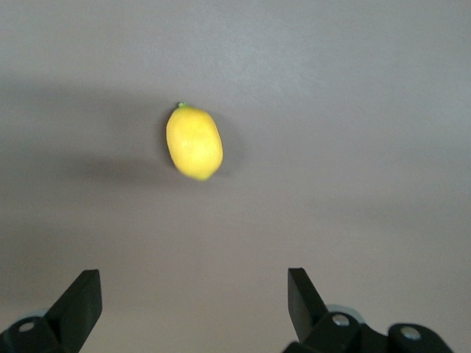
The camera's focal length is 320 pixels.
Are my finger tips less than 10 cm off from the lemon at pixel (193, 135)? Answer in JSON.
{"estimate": false}

